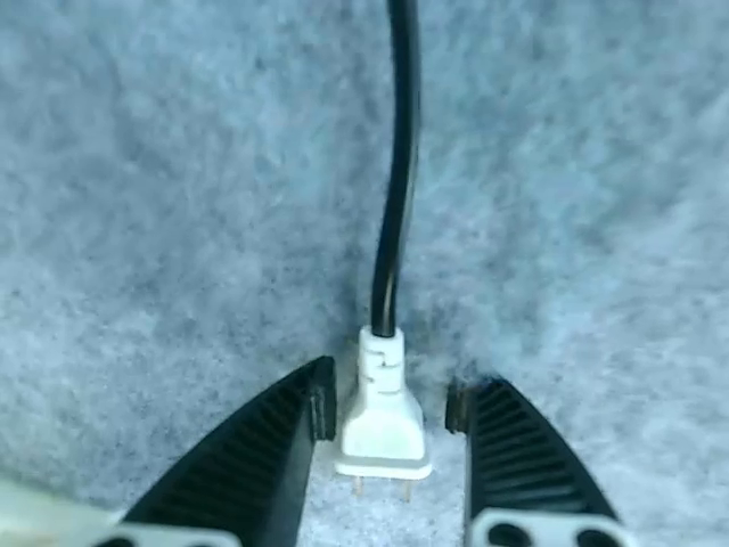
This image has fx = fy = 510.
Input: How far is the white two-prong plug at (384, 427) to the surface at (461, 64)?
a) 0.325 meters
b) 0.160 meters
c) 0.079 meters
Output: c
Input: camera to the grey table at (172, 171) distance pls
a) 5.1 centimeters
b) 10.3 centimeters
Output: b
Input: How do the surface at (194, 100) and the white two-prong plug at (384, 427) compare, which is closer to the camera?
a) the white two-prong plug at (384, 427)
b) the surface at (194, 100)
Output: b
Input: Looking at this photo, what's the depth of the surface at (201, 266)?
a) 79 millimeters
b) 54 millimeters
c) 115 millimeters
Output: c
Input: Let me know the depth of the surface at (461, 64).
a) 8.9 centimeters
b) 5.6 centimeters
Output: a
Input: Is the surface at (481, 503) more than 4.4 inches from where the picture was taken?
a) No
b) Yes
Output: a
